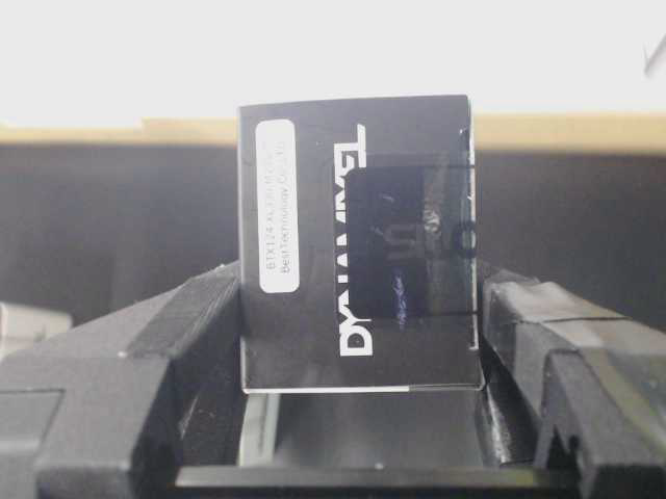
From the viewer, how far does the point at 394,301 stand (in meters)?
0.13

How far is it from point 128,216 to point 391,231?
0.771ft

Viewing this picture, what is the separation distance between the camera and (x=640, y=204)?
0.30 meters

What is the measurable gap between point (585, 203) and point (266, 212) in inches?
8.35

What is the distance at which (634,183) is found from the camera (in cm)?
30.3

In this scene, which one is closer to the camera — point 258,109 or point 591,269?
point 258,109

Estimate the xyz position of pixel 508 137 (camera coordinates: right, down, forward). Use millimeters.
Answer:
(77, -53, 295)

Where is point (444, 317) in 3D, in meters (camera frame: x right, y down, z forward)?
(0.022, 0.011, 0.130)

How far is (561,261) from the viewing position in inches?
11.76

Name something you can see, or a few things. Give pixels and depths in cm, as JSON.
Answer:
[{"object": "box", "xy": [359, 244], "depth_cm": 13.2}]

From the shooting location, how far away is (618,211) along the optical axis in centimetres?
30.1

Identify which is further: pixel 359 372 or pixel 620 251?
pixel 620 251

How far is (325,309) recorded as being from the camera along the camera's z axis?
0.13 m

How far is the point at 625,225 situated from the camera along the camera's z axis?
11.79 inches

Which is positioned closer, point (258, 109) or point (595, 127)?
point (258, 109)

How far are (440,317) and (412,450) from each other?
17.3 centimetres

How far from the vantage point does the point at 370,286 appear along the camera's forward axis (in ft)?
0.43
